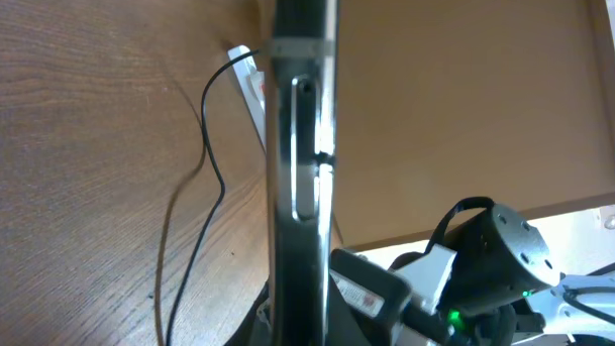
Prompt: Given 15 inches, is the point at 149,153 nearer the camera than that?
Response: Yes.

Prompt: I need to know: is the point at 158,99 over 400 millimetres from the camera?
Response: No.

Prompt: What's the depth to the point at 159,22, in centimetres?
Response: 37.4 centimetres.

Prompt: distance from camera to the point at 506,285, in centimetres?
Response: 19.6 centimetres.

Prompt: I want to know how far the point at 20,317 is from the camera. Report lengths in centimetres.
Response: 16.4 centimetres.

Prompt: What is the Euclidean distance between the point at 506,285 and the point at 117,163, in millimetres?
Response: 284 millimetres.

